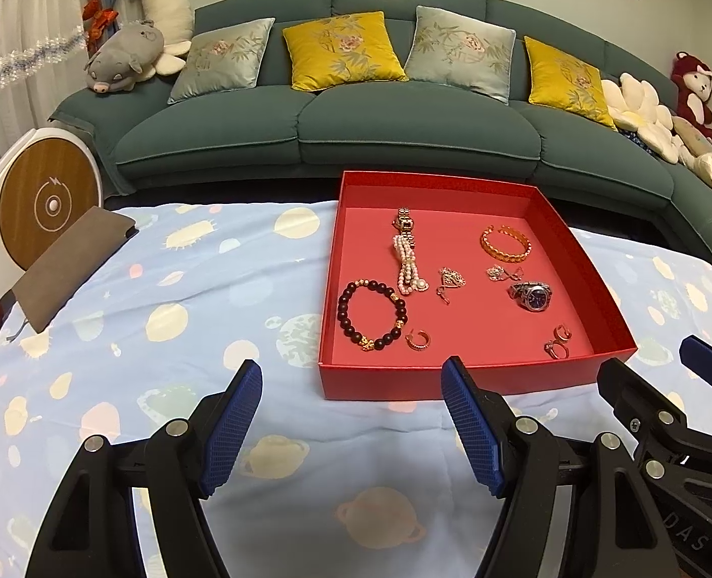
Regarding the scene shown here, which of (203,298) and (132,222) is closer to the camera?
(203,298)

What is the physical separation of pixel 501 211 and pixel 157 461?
0.398 meters

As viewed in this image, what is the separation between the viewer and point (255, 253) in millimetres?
306

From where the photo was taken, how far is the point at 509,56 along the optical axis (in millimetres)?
871

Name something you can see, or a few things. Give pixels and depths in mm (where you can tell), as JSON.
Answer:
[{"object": "steel watch", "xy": [530, 295], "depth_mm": 251}, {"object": "brown pouch", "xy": [74, 258]}, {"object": "pearl bracelet", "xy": [408, 264]}, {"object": "green sofa", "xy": [402, 123], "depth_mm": 737}, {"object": "shallow red tray", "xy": [486, 333], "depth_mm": 241}, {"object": "dark bead bracelet", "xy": [372, 312]}]

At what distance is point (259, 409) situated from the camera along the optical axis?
197 mm

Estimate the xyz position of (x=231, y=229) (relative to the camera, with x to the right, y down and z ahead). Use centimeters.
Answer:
(-14.3, -6.7, 33.5)

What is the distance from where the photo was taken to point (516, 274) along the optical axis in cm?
28.5

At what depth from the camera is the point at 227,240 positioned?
0.321 meters

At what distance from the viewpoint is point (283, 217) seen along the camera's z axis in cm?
34.7

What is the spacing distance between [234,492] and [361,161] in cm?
80.6

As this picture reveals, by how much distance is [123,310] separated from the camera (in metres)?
0.251

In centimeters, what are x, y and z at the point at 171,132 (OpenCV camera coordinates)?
(-58.4, -49.4, 77.4)

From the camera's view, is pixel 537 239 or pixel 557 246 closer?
pixel 557 246

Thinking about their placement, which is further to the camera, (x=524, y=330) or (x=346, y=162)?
(x=346, y=162)

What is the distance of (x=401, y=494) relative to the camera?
158 mm

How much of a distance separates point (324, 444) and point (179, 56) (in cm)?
159.6

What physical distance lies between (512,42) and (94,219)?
57.56 inches
